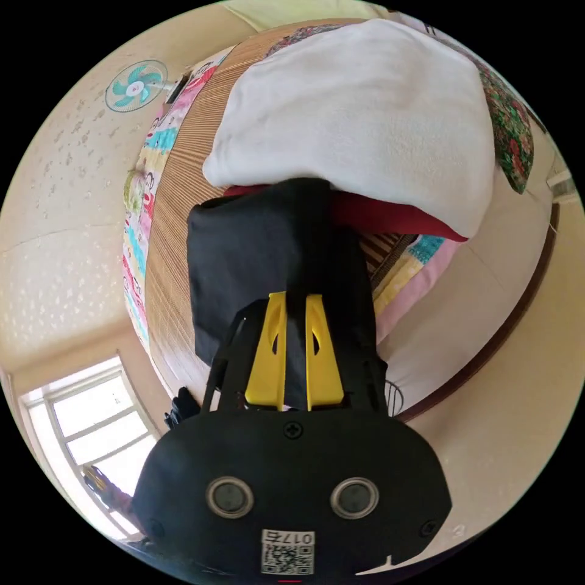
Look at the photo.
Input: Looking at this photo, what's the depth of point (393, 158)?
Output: 6.7 cm.
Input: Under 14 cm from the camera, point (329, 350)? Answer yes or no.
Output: Yes.
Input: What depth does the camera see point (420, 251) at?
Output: 15.9 cm.
